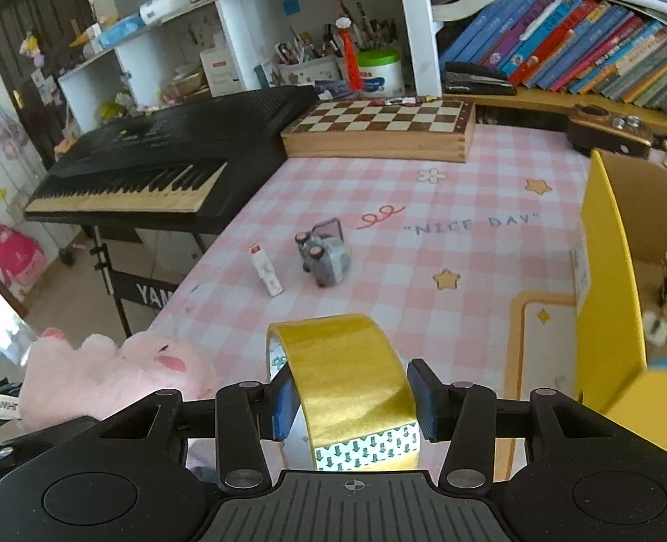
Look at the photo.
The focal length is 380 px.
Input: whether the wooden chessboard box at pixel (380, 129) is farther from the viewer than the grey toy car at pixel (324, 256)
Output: Yes.
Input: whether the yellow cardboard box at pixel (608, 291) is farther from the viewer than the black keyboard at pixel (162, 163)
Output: No.
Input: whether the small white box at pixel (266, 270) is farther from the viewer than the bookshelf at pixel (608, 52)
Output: No.
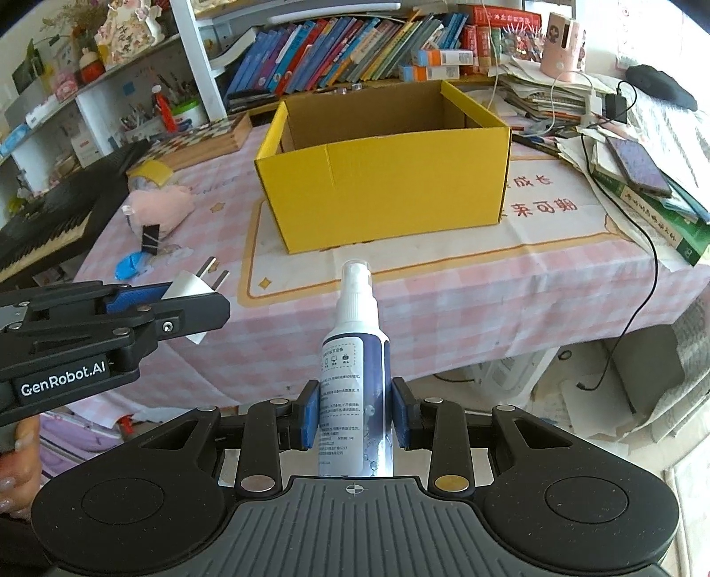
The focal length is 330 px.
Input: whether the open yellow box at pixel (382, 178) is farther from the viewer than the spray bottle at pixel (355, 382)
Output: Yes.
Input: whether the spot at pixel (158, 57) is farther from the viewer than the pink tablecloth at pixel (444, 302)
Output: Yes.
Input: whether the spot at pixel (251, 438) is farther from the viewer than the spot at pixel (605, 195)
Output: No.
